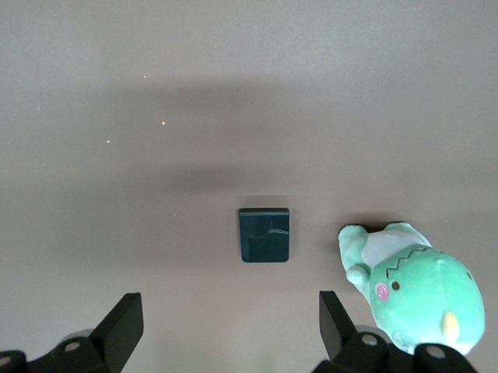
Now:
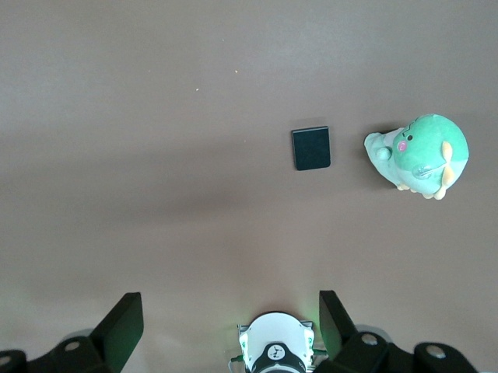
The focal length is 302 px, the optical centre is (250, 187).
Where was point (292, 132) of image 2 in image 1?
[239, 212]
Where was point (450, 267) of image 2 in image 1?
out of view
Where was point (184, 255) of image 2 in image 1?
hidden
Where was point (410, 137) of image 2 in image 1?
[396, 286]
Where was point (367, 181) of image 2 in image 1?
[337, 280]
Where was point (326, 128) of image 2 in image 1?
[286, 213]
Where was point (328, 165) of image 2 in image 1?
[286, 259]
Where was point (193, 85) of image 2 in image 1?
[101, 134]
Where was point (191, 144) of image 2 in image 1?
[102, 211]
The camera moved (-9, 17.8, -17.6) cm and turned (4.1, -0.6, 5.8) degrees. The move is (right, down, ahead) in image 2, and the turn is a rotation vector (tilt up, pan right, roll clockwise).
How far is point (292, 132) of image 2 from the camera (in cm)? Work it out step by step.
Same point in image 1: (239, 212)
Lens distortion: small
With the camera's turn undone = (239, 212) rotated by (-4.1, 0.6, -5.8) degrees = (246, 235)
Parallax in y = 235 - 132 = 103 px
Pixels from centre = 235 - 187 = 48 px
Depth = (focal length * move down - pixels from centre * move ahead) / parallax = (302 * 17.8 - 48 * (-17.6)) / 103 = (5375.6 - (-844.8)) / 103 = 6220.4 / 103 = 60.4 cm
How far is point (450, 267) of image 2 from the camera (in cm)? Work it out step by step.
Same point in image 1: out of view, so can't triangulate
Depth by eye: about 69.5 cm
